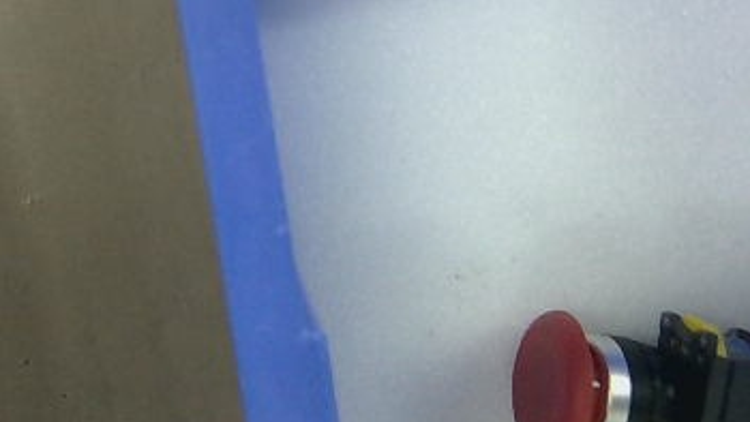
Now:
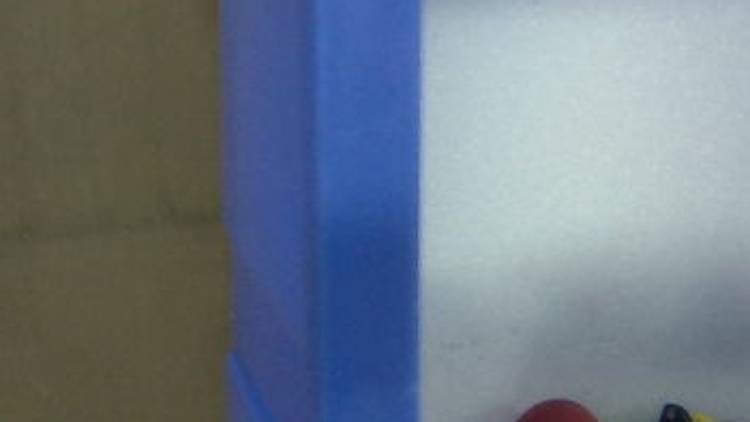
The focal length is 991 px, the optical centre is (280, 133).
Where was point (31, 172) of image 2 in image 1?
[179, 400]
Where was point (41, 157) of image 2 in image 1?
[188, 384]
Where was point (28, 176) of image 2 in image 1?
[177, 405]
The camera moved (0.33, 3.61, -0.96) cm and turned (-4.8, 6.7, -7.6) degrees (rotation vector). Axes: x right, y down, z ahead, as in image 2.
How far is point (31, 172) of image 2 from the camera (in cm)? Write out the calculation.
In image 1: (179, 400)
Lens distortion: small
Corrected for the turn = (179, 400) rotated by (4.8, -6.7, 7.6) degrees = (34, 294)
Parallax in y = 294 - 172 = 122 px
Pixels from centre = 294 - 133 = 161 px
Depth = (focal length × move down - pixels from centre × move ahead) / parallax = (991 × 3.61 - 161 × (-0.96)) / 122 = (3577.51 - (-154.56)) / 122 = 3732.07 / 122 = 30.6 cm
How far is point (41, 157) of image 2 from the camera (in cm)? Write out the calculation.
In image 1: (188, 384)
Lens distortion: small
Corrected for the turn = (188, 384) rotated by (4.8, -6.7, 7.6) degrees = (45, 279)
Parallax in y = 279 - 157 = 122 px
Pixels from centre = 279 - 133 = 146 px
Depth = (focal length × move down - pixels from centre × move ahead) / parallax = (991 × 3.61 - 146 × (-0.96)) / 122 = (3577.51 - (-140.16)) / 122 = 3717.67 / 122 = 30.5 cm
